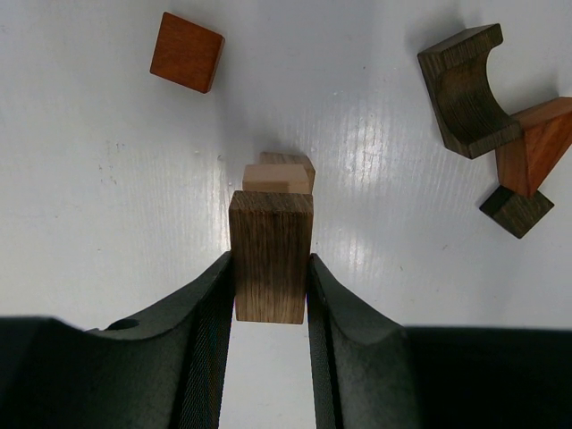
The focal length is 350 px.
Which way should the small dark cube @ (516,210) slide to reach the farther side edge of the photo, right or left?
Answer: left
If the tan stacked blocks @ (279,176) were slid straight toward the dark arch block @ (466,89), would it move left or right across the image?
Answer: right
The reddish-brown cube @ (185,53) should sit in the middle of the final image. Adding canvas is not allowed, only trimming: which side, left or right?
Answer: right
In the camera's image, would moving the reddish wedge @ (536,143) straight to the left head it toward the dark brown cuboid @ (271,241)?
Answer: yes
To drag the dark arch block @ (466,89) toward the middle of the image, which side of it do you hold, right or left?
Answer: left
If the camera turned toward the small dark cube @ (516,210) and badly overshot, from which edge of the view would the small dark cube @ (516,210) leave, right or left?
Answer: left
